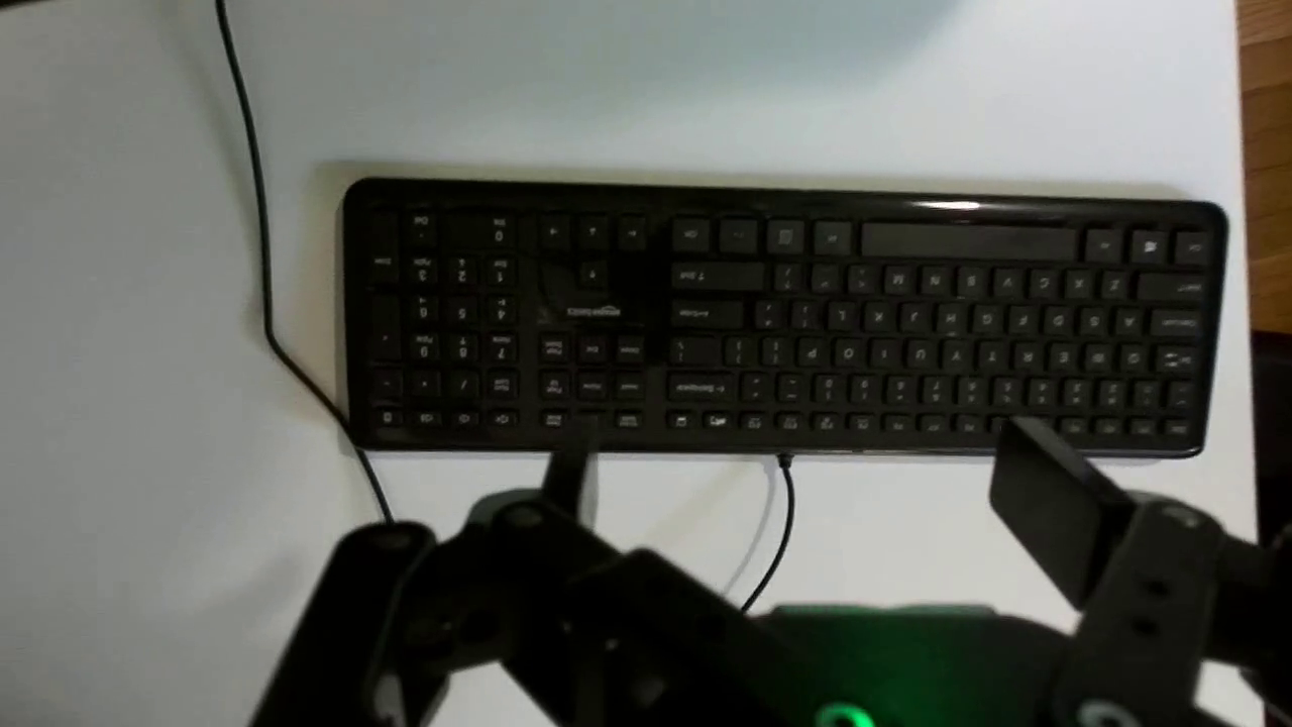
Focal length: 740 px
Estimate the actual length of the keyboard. 0.452 m.
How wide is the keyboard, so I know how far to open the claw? I'd estimate 0.135 m.
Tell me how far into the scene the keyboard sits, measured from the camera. Somewhere near 0.375 m.
